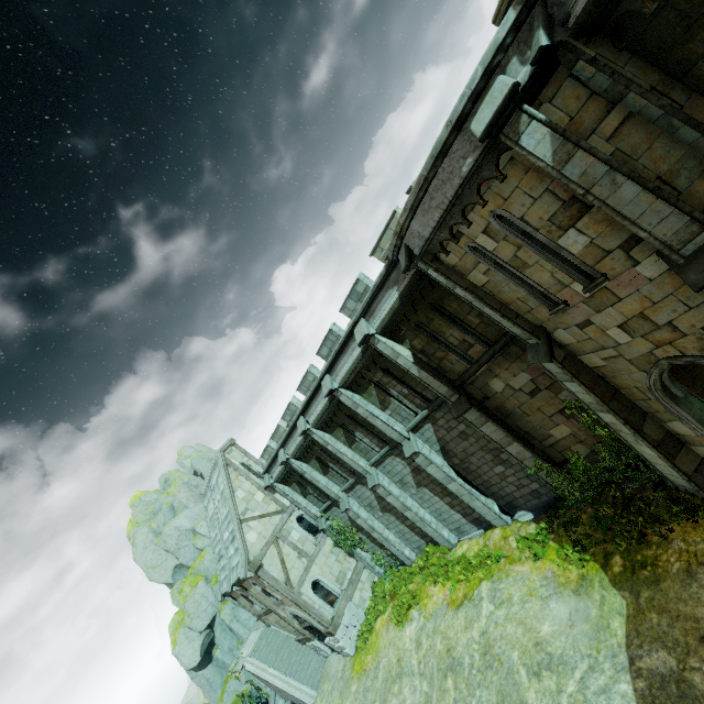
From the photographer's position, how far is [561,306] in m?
7.86

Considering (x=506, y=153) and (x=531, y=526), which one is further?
(x=531, y=526)

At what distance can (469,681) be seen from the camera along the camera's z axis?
11.2 metres

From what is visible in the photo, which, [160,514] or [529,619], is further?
[160,514]

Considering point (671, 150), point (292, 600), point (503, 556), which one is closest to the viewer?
point (671, 150)

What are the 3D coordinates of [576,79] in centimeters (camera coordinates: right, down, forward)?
(364, -441, 570)

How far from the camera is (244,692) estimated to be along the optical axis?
28.5m

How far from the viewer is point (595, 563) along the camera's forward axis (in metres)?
10.4

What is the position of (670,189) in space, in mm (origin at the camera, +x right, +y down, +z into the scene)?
(5297, -2699, 5855)

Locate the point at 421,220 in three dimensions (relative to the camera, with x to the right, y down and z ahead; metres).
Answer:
(1.61, -3.03, 8.12)

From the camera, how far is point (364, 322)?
516 inches

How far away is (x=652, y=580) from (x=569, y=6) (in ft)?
40.0

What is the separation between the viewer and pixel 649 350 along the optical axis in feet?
24.5

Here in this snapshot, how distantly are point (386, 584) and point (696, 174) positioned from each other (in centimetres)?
2268

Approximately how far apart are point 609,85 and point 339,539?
78.0ft

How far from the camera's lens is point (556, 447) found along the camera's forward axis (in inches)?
489

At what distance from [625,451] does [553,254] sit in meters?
7.63

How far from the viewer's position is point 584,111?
19.1 ft

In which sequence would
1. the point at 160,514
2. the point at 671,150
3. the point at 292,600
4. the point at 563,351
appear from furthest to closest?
the point at 160,514, the point at 292,600, the point at 563,351, the point at 671,150

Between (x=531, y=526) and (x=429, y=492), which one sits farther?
(x=429, y=492)

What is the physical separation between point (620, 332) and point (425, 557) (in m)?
15.4

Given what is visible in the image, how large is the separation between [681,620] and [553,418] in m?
5.58

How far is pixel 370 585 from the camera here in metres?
21.7
